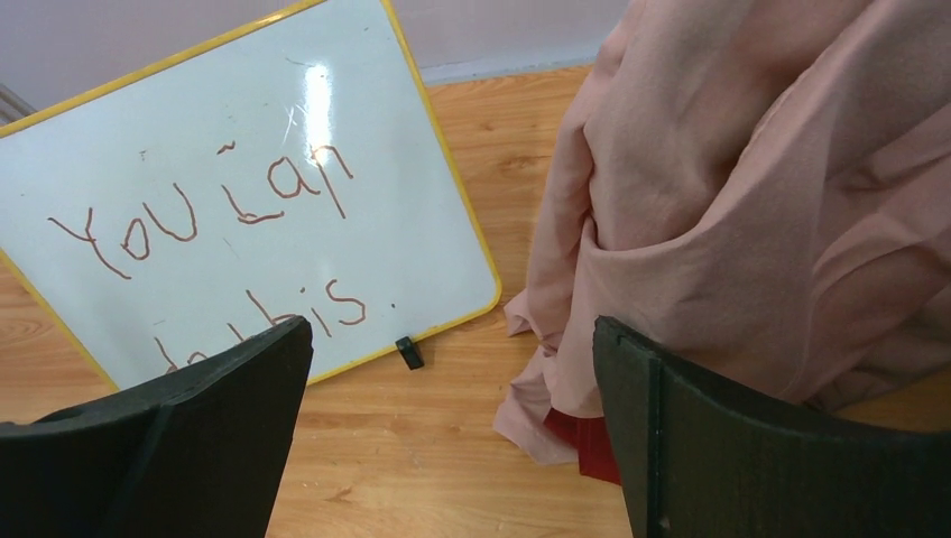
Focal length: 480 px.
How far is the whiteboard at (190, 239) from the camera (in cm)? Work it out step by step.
True size ≈ 34.3 cm
Endpoints: (42, 301), (442, 137)
Size in the image = sqrt((442 - 42)^2 + (301 - 137)^2) = 432 px
Distance = focal length * true size / size in the image = 480 * 34.3 / 432 = 38.1 cm
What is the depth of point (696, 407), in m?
0.083
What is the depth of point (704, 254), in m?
0.107
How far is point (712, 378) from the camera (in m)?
0.096
